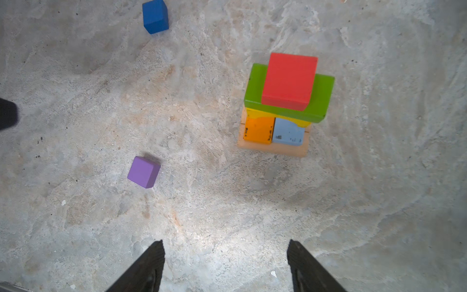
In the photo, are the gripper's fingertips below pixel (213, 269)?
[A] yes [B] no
B
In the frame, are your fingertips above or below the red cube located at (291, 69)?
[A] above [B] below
B
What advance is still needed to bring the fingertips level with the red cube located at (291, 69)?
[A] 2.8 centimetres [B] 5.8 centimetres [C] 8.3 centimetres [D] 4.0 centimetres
B
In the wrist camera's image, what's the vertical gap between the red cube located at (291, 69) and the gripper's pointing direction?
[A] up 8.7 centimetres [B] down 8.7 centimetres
A
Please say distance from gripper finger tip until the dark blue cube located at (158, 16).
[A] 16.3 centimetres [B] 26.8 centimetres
B
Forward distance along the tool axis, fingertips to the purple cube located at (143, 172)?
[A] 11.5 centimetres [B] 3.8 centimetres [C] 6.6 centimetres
A
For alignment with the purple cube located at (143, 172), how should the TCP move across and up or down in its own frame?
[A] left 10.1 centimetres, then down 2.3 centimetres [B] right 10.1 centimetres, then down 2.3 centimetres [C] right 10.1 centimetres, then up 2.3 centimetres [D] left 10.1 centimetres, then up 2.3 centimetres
A
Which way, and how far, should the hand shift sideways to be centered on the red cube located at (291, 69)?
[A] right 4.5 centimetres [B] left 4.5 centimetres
A
